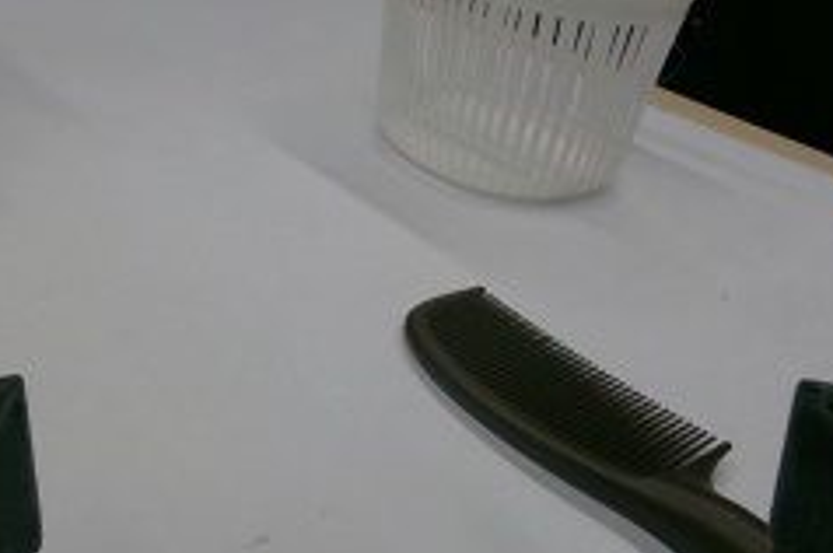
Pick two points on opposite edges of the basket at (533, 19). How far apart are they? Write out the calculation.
Physical size ~ 12.1 cm
Edges: (383, 68), (659, 68)
Size in the image = 659 - 383 = 276 px
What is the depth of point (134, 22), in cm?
49.6
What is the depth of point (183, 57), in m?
0.46
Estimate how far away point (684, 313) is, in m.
0.29
